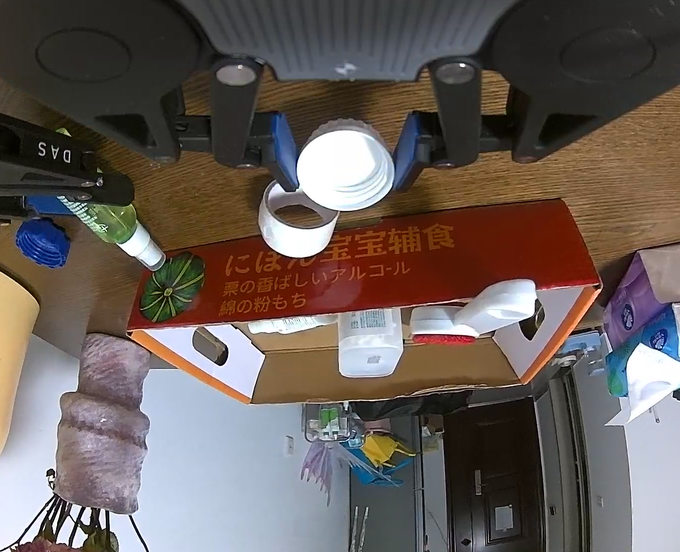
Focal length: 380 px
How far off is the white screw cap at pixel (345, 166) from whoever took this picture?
Around 14 cm.
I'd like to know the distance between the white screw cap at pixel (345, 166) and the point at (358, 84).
Around 6 cm.
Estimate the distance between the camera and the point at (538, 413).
Around 388 cm.
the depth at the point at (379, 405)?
Around 139 cm.
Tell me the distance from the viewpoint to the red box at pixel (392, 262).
Around 23 cm.
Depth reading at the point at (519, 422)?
Around 392 cm.
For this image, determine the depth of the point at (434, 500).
Around 375 cm.
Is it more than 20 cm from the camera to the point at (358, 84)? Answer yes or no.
No.
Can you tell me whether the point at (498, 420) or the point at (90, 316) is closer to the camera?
The point at (90, 316).
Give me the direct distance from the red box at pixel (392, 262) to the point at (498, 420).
Around 458 cm.
